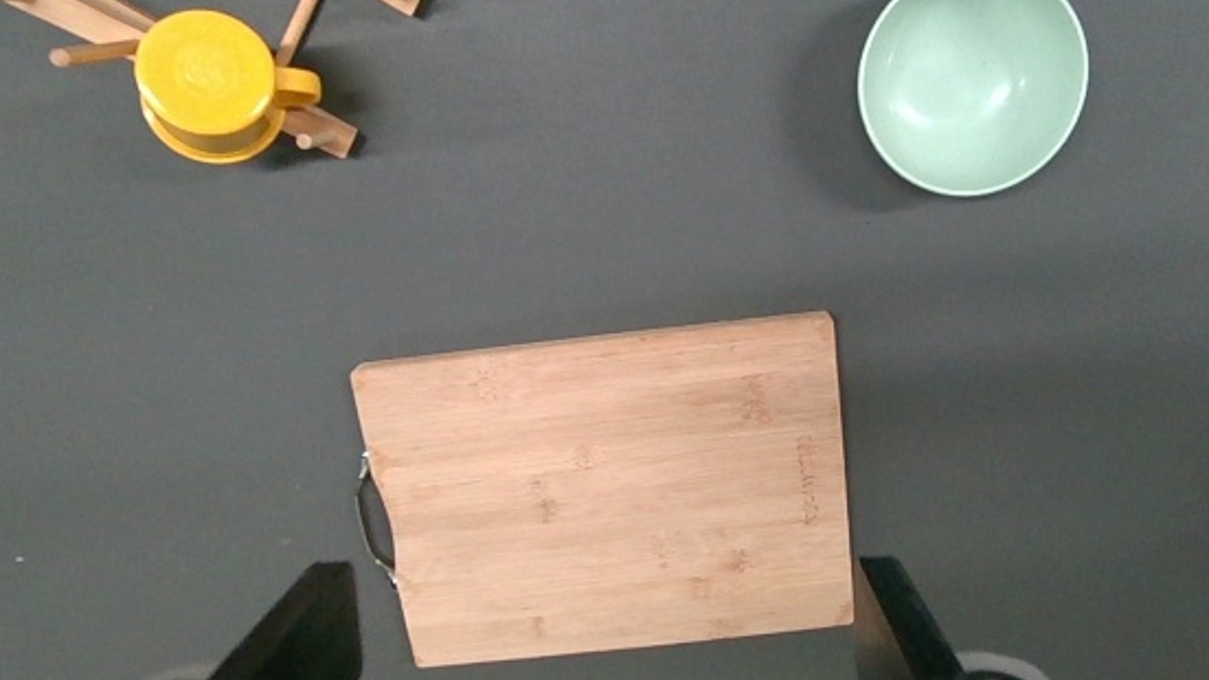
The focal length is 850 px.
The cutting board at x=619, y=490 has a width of 324 mm.
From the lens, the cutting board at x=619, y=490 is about 599 mm away.
